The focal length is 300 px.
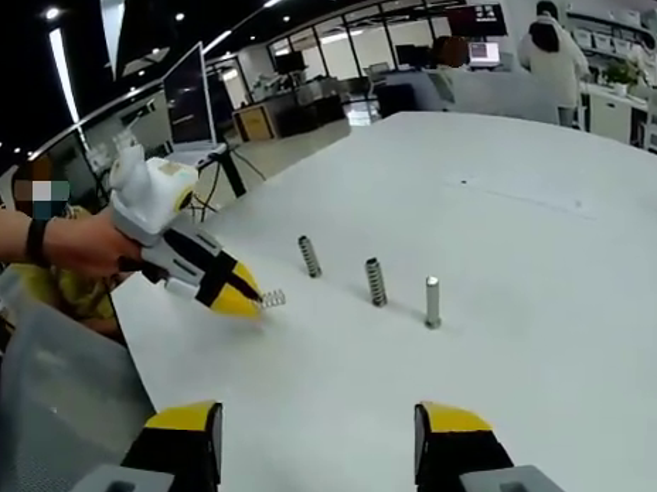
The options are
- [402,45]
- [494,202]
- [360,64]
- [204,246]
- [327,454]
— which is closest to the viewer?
[327,454]

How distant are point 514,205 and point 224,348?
472 millimetres

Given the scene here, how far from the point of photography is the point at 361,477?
17.5cm

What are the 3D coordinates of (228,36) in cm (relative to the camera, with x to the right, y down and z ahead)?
(-193.1, -437.8, 479.5)

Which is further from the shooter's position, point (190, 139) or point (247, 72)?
point (247, 72)

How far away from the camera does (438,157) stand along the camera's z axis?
2.102ft

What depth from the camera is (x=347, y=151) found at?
0.82 metres

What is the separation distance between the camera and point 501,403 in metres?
0.19

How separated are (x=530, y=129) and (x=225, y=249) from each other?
917mm

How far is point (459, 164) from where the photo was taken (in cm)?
58.6

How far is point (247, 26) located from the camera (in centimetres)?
488.1

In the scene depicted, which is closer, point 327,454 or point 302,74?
point 327,454

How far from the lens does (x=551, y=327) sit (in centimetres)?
23.2

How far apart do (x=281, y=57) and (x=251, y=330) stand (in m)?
5.35

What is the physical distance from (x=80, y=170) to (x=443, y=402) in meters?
6.38

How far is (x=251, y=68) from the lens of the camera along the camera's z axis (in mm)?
5316

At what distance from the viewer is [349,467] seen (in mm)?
185

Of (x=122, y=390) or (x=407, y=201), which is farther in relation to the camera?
(x=407, y=201)

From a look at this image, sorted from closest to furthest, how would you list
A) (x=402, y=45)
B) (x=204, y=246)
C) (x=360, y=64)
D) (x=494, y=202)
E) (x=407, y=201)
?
1. (x=204, y=246)
2. (x=494, y=202)
3. (x=407, y=201)
4. (x=402, y=45)
5. (x=360, y=64)

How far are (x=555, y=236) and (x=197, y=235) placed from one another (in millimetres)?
458

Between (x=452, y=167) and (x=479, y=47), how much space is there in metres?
2.99

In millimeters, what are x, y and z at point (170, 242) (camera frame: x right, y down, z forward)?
(-159, -7, 275)

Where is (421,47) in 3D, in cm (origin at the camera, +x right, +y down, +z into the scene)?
(170.4, -365.1, 440.3)
